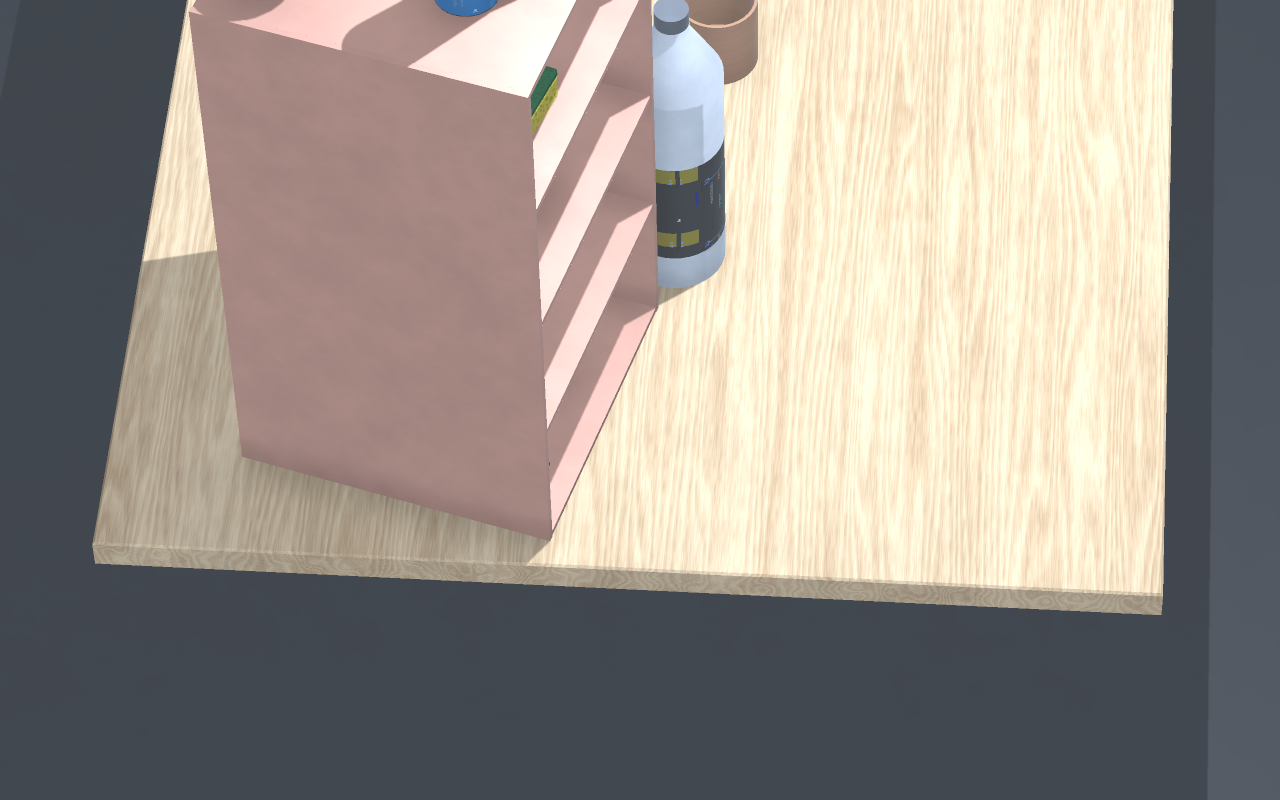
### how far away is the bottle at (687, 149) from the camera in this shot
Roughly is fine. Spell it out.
Four hundred sixty-six centimetres.

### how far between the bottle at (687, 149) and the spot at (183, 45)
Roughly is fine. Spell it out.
Fifty-eight centimetres.

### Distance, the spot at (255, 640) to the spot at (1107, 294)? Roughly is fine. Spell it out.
One hundred five centimetres.

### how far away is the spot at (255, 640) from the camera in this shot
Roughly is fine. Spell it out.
Five hundred thirty-nine centimetres.

